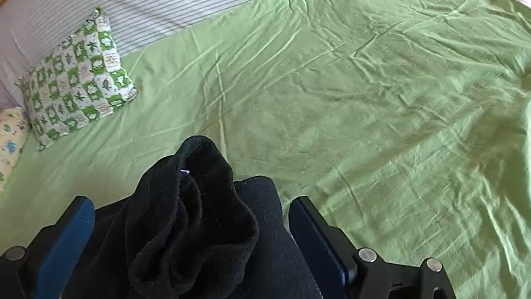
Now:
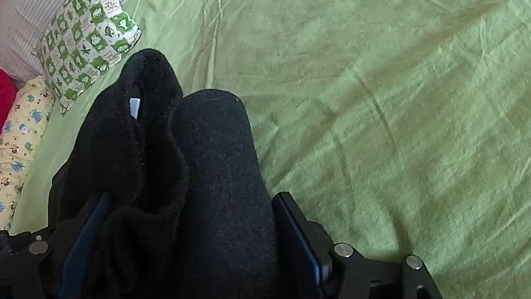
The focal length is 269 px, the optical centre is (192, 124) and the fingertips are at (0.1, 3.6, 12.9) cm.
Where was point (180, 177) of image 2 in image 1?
[252, 231]
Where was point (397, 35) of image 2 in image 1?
[365, 149]
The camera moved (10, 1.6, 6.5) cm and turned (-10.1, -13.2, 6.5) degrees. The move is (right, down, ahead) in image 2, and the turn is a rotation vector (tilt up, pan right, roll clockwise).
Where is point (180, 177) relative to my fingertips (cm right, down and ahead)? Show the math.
Match in image 1: (252, 231)
Lens distortion: too large to triangulate
Depth by eye: about 11.0 cm
Right of the camera = (x - centre x) * depth / focal length = (180 - 192) * 11.0 / 269 = -0.5 cm
Down from the camera = (y - centre y) * depth / focal length = (177 - 124) * 11.0 / 269 = 2.2 cm
From the fingertips = (right, down, depth) - fingertips = (-0.5, 2.2, 11.0) - (0.1, 3.6, 12.9) = (-0.6, -1.4, -1.9) cm
Between the fingers? no
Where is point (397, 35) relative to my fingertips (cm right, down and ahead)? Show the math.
Match in image 1: (365, 149)
Lens distortion: noticeable, but triangulation still works here
With the camera's turn undone = (365, 149) rotated by (10.1, 13.2, -6.5) degrees = (471, 73)
Parallax in x = 471 - 397 = 74 px
Pixels from centre = 471 - 192 = 279 px
Depth = (focal length * move right - pixels from centre * move ahead) / parallax = (269 * 10 - 279 * 6.5) / 74 = (2690 - 1813.5) / 74 = 876.5 / 74 = 11.8 cm
Right of the camera: about 12.2 cm
Down from the camera: about -5.3 cm
From the fingertips = (right, down, depth) - fingertips = (12.2, -5.3, 11.8) - (0.1, 3.6, 12.9) = (12.1, -8.9, -1.1) cm
Between the fingers? no
